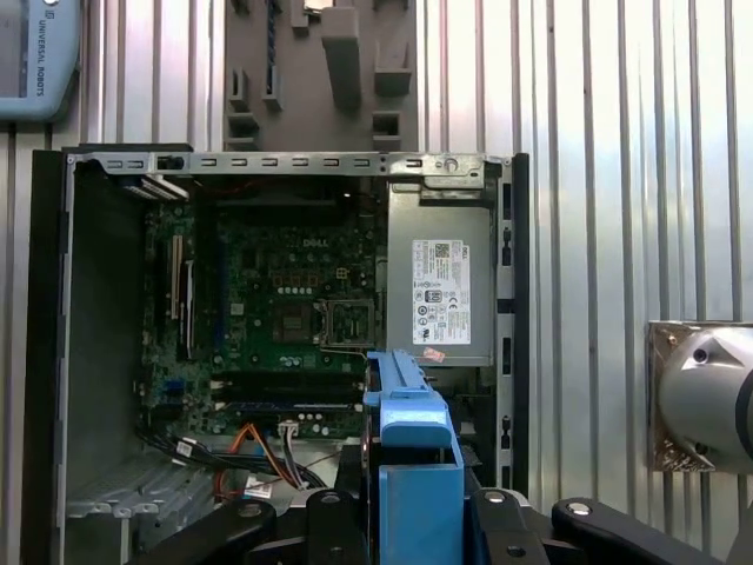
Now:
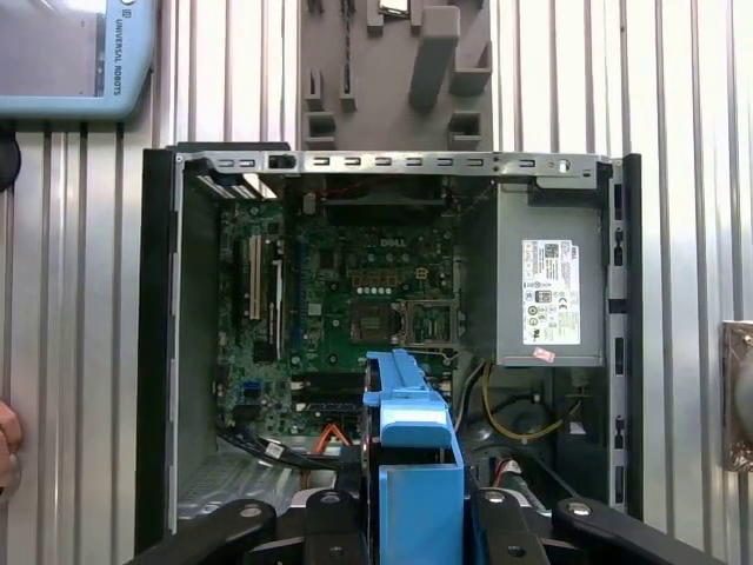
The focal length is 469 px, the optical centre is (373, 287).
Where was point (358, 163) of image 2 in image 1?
[244, 163]
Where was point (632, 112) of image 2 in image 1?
[559, 112]
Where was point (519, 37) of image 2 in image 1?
[446, 37]
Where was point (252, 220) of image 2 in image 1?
[176, 221]
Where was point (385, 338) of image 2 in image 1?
[306, 338]
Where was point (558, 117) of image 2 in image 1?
[484, 116]
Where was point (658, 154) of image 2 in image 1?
[585, 152]
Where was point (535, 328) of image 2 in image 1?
[425, 328]
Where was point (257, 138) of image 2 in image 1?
[184, 139]
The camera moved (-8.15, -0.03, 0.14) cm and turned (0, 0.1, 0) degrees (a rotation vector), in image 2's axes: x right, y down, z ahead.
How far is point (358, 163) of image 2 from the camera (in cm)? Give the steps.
Same point in image 1: (244, 163)
Lens distortion: small
Without the rotation = (244, 163) rotated by (0, -0.1, 0) degrees = (243, 163)
Parallax in x = 243 - 358 = -115 px
Pixels from centre = 243 - 373 = -130 px
Depth = (focal length * move right - pixels from centre * move ahead) / parallax = (469 * (-8.15) - (-130) * 0.14) / (-115) = (-3822.35 - (-18.2)) / (-115) = -3804.15 / (-115) = 33.1 cm
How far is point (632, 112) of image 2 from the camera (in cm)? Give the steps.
Same point in image 1: (559, 112)
Lens distortion: small
Without the rotation = (559, 112) rotated by (0, -0.1, 0) degrees = (558, 112)
Parallax in x = 558 - 632 = -74 px
Pixels from centre = 558 - 373 = 185 px
Depth = (focal length * move right - pixels from centre * move ahead) / parallax = (469 * (-8.15) - 185 * 0.14) / (-74) = (-3822.35 - 25.9) / (-74) = -3848.25 / (-74) = 52.0 cm
